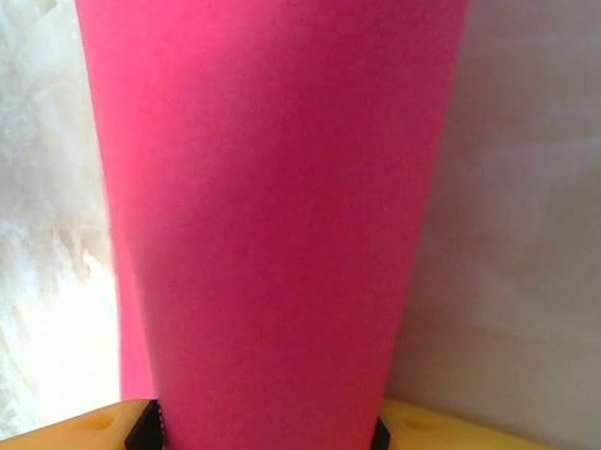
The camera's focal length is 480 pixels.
Q1. The paper @ column 269, row 185 within 0.9 in of the fingers' ends? Return a boolean.
A1. False

